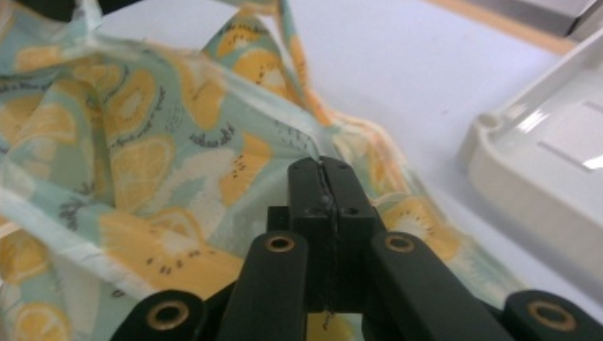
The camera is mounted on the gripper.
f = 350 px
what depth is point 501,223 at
About 21.9 cm.
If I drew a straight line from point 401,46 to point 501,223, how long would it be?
Estimated: 19.0 cm.
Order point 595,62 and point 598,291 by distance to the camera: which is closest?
Looks like point 598,291.
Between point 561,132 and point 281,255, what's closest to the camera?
Going with point 281,255.
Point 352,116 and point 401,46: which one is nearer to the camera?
I'd say point 352,116.
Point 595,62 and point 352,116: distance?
20.6 cm or so.
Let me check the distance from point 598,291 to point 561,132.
11.7 cm or so.
